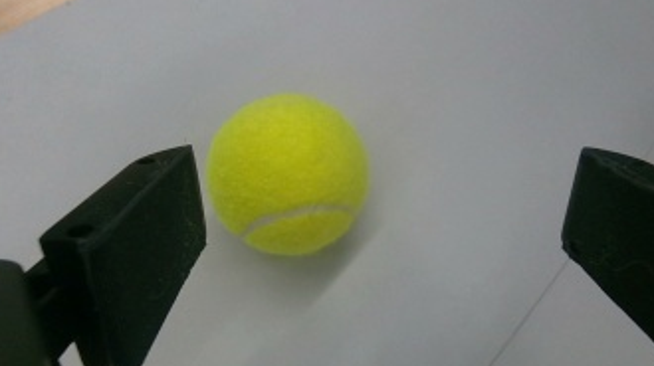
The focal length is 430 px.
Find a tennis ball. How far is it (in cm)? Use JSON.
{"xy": [288, 175], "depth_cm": 15.1}
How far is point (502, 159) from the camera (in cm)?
23.5
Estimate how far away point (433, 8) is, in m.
0.273
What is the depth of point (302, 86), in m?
0.238
